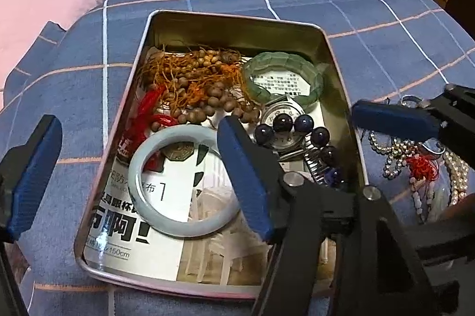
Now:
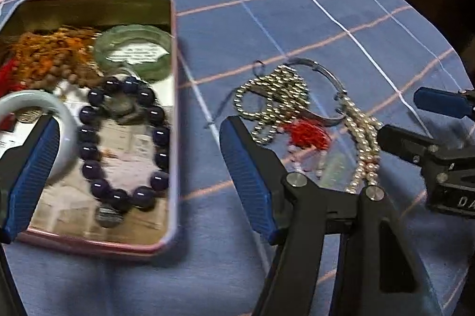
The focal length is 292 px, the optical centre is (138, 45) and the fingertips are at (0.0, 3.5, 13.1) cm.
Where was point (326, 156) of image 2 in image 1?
[434, 187]
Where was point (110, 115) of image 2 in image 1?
[273, 152]
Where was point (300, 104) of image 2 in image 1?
[419, 140]
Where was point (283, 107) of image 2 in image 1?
[407, 143]
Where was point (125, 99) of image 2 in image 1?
[292, 136]
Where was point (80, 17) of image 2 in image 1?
[215, 36]
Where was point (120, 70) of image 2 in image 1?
[283, 105]
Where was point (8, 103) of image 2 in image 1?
[164, 139]
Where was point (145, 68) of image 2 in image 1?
[302, 102]
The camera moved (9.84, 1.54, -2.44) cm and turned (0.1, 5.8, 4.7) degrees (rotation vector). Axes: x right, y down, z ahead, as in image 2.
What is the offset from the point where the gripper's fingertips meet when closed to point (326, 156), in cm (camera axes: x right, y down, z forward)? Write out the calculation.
Same point in image 1: (434, 187)
Lens distortion: too large to triangulate
Depth by eye: about 16.4 cm
Right of the camera: about 13.3 cm
Down from the camera: about 7.9 cm
Offset = (right, down, depth) - fingertips = (13.3, 7.9, 16.4) - (0.0, 3.5, 13.1) = (13.3, 4.4, 3.3) cm
Between the fingers? no
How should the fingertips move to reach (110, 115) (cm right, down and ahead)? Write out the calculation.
Same point in image 1: (273, 152)
Lens distortion: too large to triangulate
Depth by eye: about 20.7 cm
Right of the camera = (x - centre x) * depth / focal length = (110 - 138) * 20.7 / 292 = -2.0 cm
Down from the camera = (y - centre y) * depth / focal length = (115 - 45) * 20.7 / 292 = 5.0 cm
Offset = (right, down, depth) - fingertips = (-2.0, 5.0, 20.7) - (0.0, 3.5, 13.1) = (-2.0, 1.5, 7.6) cm
Between the fingers? no
